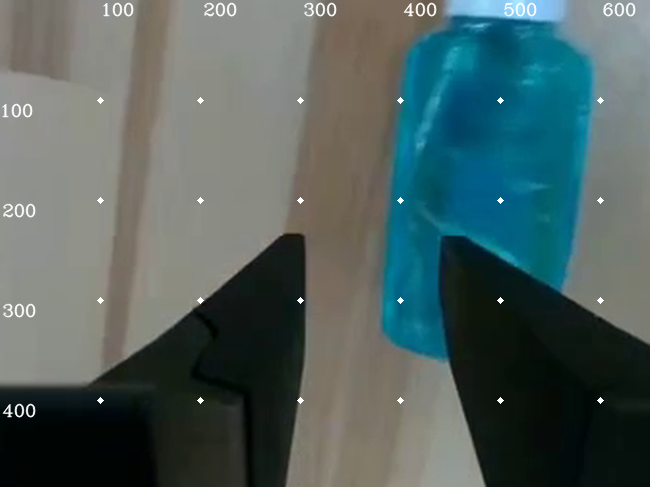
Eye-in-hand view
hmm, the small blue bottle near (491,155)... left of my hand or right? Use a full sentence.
Measured against the claw, the small blue bottle near (491,155) lies right.

